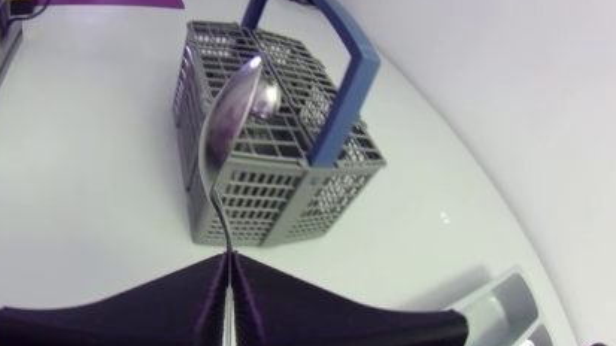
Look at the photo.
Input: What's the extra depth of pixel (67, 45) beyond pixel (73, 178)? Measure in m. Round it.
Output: Approx. 0.13 m
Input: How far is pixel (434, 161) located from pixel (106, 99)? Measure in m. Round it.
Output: Approx. 0.55 m
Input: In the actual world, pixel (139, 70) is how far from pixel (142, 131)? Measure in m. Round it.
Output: Approx. 0.14 m
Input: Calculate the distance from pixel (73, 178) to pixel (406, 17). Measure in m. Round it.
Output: Approx. 0.90 m
